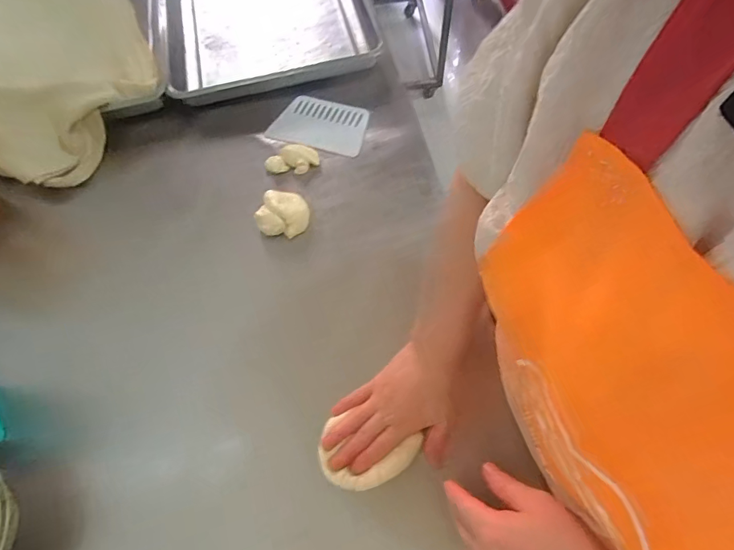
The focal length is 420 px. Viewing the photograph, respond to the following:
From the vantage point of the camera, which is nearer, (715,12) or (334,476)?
(715,12)

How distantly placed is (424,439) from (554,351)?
280 mm

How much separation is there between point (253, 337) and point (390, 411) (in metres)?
0.410

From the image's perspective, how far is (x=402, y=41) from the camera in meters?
1.815

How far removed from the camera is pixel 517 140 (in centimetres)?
26.6

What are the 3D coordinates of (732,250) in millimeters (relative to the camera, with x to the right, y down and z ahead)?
(137, -9, 159)

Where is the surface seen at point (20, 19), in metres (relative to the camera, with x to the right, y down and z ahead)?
(-0.671, -0.494, 0.811)

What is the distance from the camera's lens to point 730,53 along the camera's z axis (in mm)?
157

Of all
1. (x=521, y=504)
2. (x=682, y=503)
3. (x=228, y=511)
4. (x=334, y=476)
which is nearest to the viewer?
(x=682, y=503)

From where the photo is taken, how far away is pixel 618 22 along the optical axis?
183 millimetres

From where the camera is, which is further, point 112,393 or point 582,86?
point 112,393

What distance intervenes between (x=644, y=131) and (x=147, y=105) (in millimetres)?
738

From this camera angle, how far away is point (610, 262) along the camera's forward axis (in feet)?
0.659

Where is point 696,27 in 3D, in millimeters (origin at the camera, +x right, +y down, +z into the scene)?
(128, -96, 164)

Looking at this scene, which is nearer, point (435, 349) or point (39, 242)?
point (435, 349)

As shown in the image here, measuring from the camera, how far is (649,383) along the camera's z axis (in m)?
0.193

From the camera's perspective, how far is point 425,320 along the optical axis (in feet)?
1.574

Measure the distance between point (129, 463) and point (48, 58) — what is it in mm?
814

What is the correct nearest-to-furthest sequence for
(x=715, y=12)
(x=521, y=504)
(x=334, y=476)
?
(x=715, y=12)
(x=521, y=504)
(x=334, y=476)

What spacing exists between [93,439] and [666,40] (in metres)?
0.879

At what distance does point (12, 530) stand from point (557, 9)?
2.114ft

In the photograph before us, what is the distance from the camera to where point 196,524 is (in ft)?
2.324

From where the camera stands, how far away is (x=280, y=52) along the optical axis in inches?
31.29
